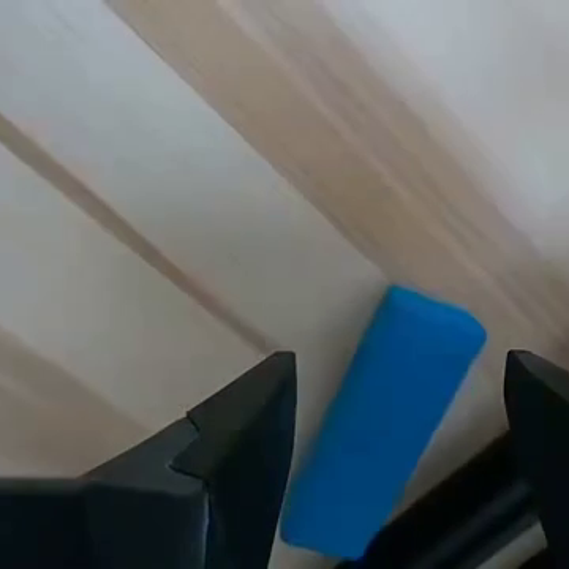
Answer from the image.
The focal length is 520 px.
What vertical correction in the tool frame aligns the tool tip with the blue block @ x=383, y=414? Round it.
down by 3 cm
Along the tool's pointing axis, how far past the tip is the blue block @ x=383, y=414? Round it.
3 cm
